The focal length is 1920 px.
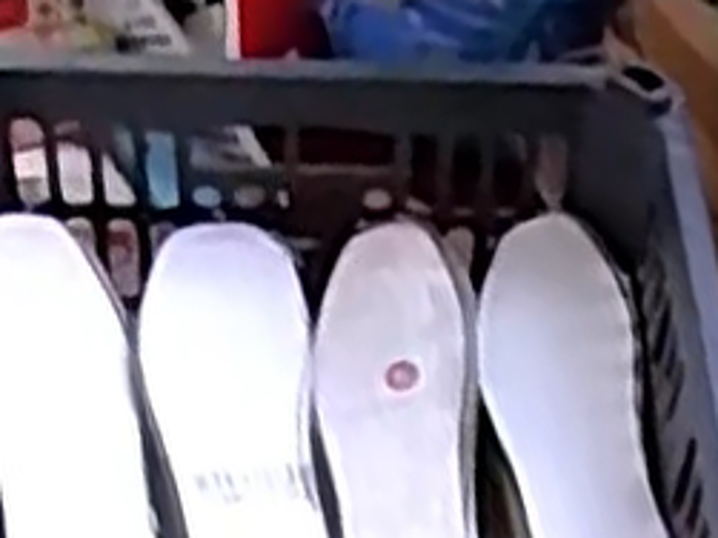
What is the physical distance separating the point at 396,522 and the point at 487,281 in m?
0.141

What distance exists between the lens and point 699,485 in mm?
753

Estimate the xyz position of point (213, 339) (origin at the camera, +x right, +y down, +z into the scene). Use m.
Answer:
(-0.064, 0.031, 0.850)

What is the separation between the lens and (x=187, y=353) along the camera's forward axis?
84.5 cm

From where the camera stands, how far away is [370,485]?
0.810 m

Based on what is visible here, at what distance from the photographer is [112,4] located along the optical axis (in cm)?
123.3

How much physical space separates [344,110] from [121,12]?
0.412m

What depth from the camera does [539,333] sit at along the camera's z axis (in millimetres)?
867

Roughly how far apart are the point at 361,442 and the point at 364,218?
4.91 inches

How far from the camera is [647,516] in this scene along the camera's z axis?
786 mm

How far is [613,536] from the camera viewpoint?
30.78 inches

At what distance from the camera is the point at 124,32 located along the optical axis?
124.1 cm

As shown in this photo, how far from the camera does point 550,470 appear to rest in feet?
2.689

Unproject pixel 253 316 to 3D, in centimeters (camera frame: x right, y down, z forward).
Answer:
(-4.7, 2.1, 85.4)

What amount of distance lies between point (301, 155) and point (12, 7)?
0.418 m

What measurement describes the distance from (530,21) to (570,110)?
7.76 inches

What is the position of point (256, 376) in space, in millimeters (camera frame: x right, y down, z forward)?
(-44, 46, 834)

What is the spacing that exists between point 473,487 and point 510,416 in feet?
0.127

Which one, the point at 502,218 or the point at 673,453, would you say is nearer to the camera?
the point at 673,453
